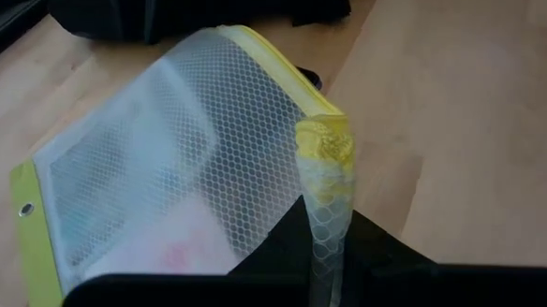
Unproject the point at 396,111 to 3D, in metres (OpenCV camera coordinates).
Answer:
(0.094, -0.032, 0.228)

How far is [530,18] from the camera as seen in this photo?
0.811 feet

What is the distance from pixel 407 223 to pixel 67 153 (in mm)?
282

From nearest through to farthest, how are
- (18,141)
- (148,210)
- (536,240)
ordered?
(536,240) → (148,210) → (18,141)

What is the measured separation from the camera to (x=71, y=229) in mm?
232

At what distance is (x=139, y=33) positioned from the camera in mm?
345

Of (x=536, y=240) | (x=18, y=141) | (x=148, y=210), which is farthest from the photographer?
(x=18, y=141)

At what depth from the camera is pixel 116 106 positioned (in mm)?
273

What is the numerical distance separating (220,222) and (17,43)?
46.1 centimetres

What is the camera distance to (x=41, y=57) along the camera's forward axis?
0.404 m

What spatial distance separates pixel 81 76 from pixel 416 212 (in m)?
0.379

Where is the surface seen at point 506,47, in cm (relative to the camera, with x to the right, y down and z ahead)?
(18.8, -8.6, 23.6)

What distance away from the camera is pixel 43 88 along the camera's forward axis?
1.187 ft

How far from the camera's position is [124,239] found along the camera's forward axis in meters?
0.213

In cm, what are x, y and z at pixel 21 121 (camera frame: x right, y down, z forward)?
(-27.4, -3.5, 33.5)

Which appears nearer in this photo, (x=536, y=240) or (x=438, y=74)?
(x=536, y=240)

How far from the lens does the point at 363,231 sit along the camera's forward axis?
0.239ft

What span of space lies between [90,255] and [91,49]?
0.283 metres

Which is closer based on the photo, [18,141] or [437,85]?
[437,85]

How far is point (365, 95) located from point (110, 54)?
307 millimetres

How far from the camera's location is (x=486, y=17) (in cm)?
25.9

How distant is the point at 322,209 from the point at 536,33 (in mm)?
273

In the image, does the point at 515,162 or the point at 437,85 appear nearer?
the point at 515,162
